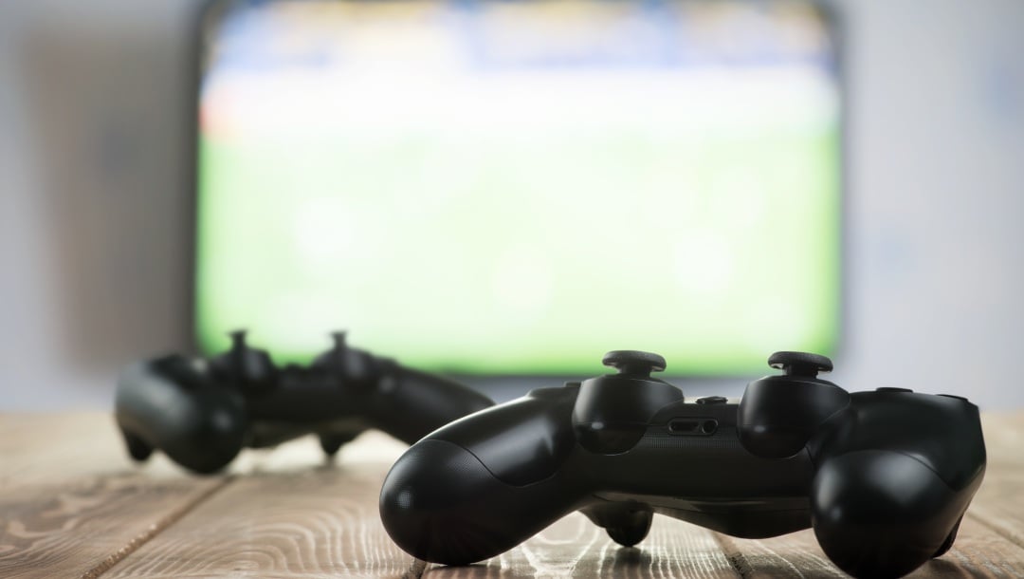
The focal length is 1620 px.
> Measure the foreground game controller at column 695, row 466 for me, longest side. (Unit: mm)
155 mm.
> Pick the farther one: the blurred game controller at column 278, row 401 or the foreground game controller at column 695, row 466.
The blurred game controller.
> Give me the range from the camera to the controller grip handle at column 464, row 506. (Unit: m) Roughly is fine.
0.42 m.
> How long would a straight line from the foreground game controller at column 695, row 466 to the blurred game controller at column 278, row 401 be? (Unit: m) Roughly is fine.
0.28 m.
